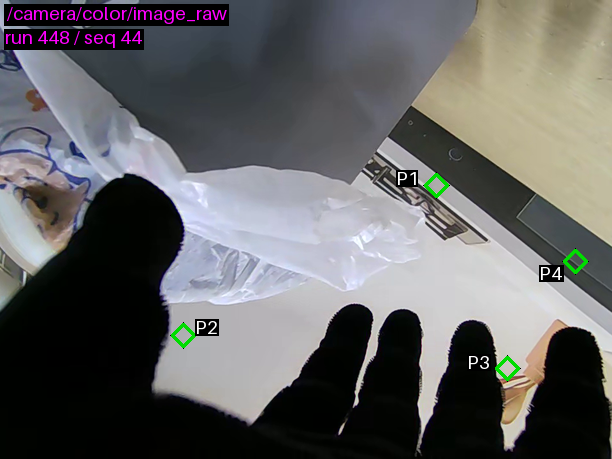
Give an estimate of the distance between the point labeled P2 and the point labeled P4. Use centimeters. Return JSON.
{"estimate_cm": 63.2}
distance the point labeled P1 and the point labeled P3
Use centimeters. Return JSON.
{"estimate_cm": 30.4}
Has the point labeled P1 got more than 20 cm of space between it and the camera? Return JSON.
{"estimate": true}
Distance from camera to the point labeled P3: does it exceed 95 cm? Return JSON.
{"estimate": false}
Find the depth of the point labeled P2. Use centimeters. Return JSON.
{"estimate_cm": 58.7}
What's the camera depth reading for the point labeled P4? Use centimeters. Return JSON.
{"estimate_cm": 49.8}
